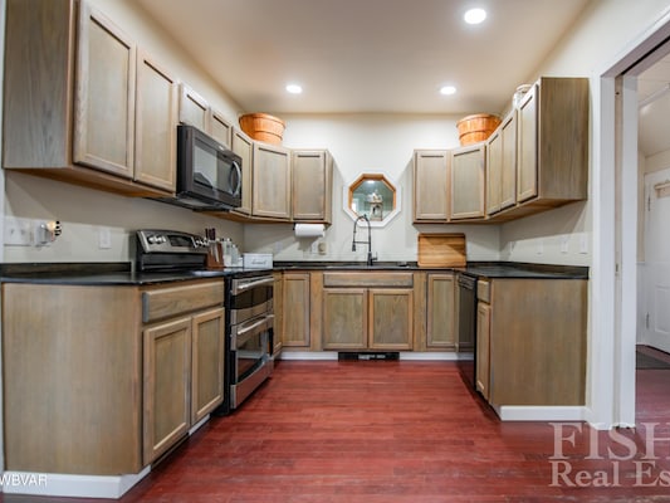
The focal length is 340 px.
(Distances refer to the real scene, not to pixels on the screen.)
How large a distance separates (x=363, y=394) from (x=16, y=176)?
236 centimetres

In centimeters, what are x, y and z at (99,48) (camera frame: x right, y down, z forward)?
(-108, -94, 163)

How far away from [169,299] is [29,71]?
3.70ft

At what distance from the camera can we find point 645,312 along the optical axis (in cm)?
370

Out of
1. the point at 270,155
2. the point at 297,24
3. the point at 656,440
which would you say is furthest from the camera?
the point at 270,155

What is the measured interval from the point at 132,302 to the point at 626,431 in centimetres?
274

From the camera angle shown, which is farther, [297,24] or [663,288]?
[663,288]

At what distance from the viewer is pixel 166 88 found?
211 cm

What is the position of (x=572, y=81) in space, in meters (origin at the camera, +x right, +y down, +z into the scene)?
(1.50, -1.07, 2.05)

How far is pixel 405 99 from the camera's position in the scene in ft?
11.5

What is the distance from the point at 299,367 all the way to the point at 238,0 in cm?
289

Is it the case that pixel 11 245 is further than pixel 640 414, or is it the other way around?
pixel 640 414

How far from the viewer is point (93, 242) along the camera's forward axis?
1.98m

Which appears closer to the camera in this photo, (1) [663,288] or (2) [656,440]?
(2) [656,440]

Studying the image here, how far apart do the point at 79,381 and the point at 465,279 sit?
8.22 ft

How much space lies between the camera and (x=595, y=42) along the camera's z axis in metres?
2.00

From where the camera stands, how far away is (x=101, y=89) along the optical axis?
1645 millimetres

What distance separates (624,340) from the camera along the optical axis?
1.92m

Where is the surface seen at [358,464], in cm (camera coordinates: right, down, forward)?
(12, 106, 168)

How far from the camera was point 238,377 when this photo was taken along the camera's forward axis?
228cm

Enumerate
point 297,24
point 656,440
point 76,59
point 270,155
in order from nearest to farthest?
point 76,59
point 656,440
point 297,24
point 270,155

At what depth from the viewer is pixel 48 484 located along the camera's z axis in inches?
59.6

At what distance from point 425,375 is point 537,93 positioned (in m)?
2.32
